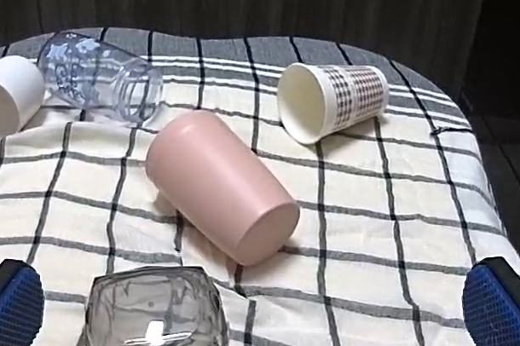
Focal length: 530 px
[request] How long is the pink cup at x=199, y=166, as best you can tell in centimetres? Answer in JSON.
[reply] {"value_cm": 12.0}
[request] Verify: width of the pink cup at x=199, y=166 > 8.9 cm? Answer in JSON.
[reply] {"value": false}
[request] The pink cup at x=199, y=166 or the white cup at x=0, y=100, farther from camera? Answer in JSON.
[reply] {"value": "white cup"}
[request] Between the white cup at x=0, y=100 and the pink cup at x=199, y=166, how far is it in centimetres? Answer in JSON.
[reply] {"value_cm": 21.4}
